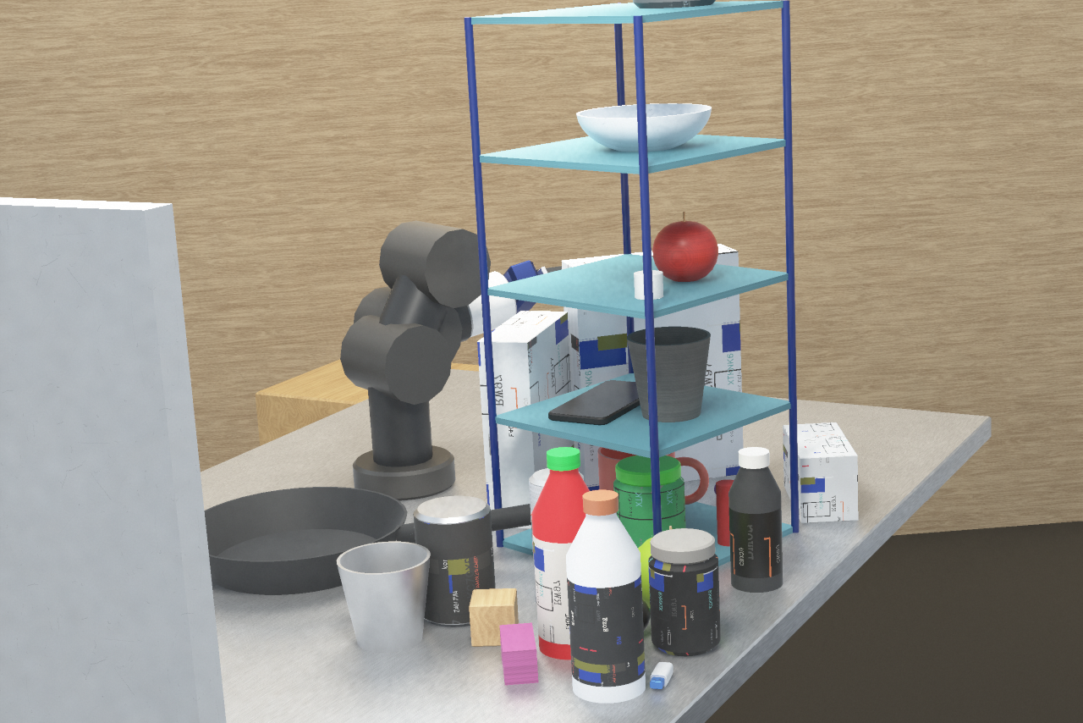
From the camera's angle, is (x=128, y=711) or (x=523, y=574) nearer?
(x=128, y=711)

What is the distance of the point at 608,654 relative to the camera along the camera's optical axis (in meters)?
1.457

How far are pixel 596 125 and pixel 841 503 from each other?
1.657 ft

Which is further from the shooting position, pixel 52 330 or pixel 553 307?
pixel 553 307

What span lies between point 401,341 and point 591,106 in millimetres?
2198

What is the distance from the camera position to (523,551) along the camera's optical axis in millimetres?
1839

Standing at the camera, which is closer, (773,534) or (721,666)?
(721,666)

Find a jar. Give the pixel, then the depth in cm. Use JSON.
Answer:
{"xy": [684, 592], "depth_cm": 153.3}

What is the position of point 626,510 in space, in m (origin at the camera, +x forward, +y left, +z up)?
(1.753, -0.086, -0.151)

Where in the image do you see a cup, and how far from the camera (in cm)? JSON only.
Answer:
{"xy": [386, 595], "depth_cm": 157.5}

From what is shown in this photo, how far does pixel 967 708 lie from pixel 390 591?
2150 millimetres

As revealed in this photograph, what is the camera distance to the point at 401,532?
5.913ft

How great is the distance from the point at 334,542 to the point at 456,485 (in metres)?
0.231

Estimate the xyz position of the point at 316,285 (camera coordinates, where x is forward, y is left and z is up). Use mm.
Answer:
(4142, 541, 182)

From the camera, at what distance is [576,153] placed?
173.4cm

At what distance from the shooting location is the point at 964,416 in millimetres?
2250

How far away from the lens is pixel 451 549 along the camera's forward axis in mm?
1626

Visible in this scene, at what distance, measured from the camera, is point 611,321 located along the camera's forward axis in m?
1.976

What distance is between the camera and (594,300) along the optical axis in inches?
67.12
